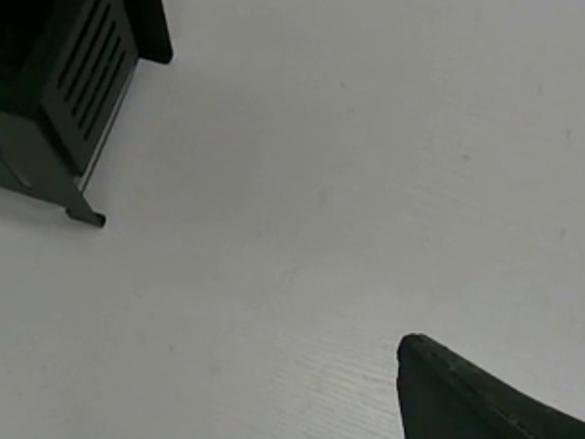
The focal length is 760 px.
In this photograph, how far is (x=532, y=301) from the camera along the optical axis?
387 mm

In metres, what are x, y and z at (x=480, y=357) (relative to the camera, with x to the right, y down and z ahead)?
(0.090, 0.067, 0.377)

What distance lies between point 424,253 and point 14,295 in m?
0.210

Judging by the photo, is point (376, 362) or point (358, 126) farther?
point (358, 126)

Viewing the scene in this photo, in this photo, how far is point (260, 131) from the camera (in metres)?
0.410

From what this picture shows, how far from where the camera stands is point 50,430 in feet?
1.168

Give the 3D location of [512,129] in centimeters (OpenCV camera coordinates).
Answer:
(11.5, -4.7, 41.6)

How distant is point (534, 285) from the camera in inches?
15.33

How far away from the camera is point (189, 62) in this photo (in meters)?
0.422

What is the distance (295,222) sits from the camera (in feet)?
1.296

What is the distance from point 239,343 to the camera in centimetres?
37.4

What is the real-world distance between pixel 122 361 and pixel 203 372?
1.60 inches

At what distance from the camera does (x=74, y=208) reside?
0.373 meters

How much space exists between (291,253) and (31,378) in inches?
5.69

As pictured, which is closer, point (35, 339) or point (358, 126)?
point (35, 339)

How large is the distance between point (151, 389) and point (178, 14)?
0.210 meters

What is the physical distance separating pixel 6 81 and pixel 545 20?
11.79 inches

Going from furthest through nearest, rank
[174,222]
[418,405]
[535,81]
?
1. [535,81]
2. [174,222]
3. [418,405]

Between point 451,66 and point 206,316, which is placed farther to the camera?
point 451,66

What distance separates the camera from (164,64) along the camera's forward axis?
42.0 centimetres

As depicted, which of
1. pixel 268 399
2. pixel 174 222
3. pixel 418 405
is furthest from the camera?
pixel 174 222

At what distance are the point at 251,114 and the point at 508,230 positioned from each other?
0.480 ft

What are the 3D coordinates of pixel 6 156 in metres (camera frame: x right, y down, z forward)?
(-0.124, -0.027, 0.322)
